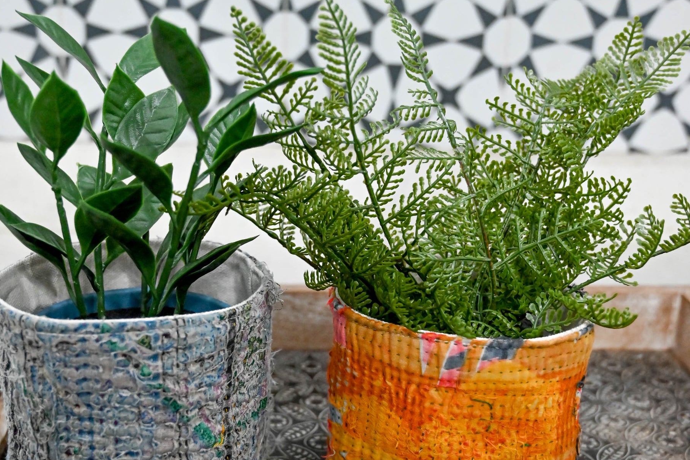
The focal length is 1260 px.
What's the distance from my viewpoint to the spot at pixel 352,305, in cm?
Along the camera's viewing axis, the spot at pixel 352,305 is 69.6 cm out.

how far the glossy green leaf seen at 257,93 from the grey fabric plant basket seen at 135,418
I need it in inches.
The estimated distance from the grey fabric plant basket seen at 135,418 to the glossy green leaf seen at 257,93 is 6.9 in.

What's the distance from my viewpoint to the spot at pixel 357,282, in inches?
From the viewpoint of this photo, the spot at pixel 357,282 is 27.0 in away.

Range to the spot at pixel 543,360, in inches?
The z-distance from the camera to the spot at pixel 543,360 is 25.9 in.

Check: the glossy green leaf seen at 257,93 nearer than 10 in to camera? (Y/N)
N

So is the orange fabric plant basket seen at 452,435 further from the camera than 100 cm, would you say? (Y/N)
N

